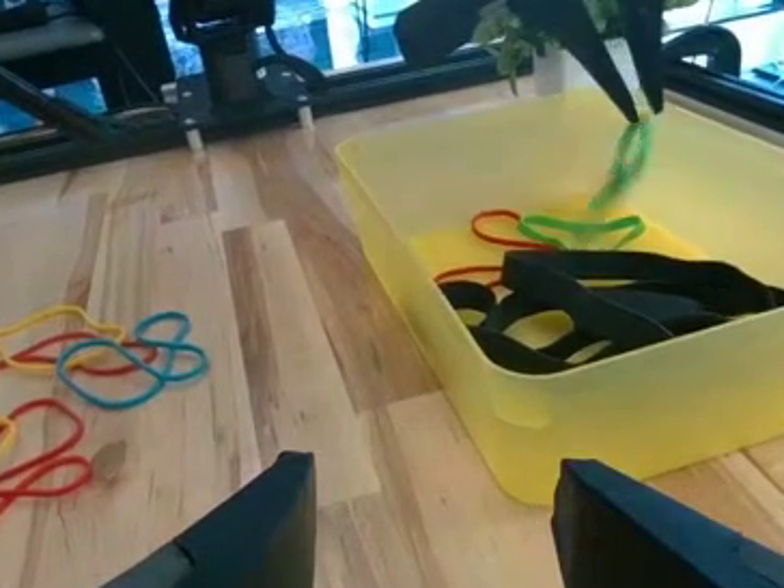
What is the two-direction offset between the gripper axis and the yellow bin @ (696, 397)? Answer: Right by 0.095 metres and down by 0.037 metres
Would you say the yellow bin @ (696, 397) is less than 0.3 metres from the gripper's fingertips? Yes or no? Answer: Yes
